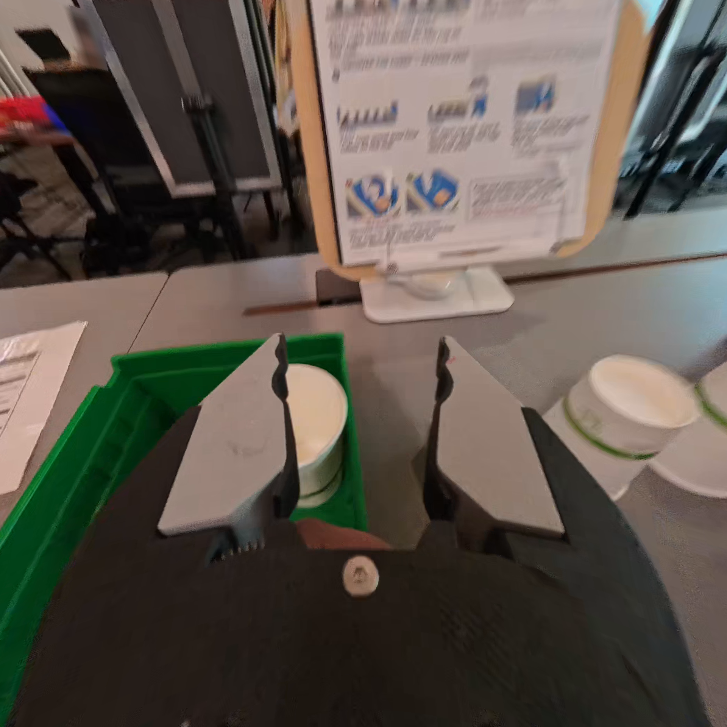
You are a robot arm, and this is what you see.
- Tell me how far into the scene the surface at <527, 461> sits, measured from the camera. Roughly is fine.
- 7 cm
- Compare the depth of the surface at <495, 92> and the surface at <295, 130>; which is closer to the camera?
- The surface at <495, 92>
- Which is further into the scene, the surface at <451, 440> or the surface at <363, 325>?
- The surface at <363, 325>
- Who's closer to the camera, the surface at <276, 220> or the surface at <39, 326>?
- The surface at <39, 326>
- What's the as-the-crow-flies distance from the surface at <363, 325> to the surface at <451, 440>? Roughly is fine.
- 38 cm
